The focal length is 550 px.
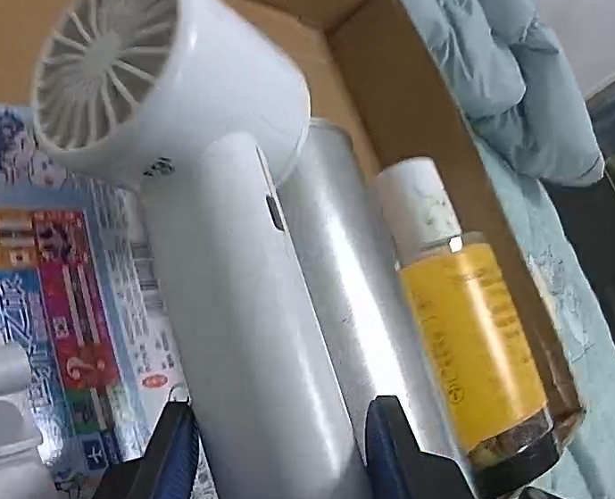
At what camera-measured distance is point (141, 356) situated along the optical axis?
168 mm

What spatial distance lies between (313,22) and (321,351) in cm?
36.4

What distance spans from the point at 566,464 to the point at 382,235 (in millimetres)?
347

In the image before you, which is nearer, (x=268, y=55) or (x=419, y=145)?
(x=268, y=55)

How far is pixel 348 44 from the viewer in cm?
42.9

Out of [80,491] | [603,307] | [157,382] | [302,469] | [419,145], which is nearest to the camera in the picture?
[302,469]

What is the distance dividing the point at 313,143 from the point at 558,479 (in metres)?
0.362

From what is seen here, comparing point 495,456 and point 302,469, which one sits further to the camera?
point 495,456

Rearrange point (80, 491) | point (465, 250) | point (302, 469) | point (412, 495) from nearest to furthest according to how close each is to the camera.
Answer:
point (412, 495) < point (302, 469) < point (80, 491) < point (465, 250)

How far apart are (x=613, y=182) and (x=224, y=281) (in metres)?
2.730

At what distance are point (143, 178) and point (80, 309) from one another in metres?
0.056

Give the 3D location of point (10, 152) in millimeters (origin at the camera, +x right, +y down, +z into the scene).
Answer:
(-99, -33, 163)

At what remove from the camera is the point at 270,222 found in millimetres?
130

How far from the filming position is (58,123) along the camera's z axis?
12.2 cm

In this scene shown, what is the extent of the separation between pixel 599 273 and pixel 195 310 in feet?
9.037

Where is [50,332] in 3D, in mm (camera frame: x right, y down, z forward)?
(-76, 24, 150)

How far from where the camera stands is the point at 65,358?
0.150m

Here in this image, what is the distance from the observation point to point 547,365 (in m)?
0.321

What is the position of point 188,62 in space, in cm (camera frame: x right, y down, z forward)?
(-2.5, -4.0, 11.1)

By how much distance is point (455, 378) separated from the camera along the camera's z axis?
0.733 feet

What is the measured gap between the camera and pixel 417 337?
0.631 feet

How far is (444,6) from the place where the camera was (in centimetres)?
50.1

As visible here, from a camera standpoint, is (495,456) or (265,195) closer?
(265,195)
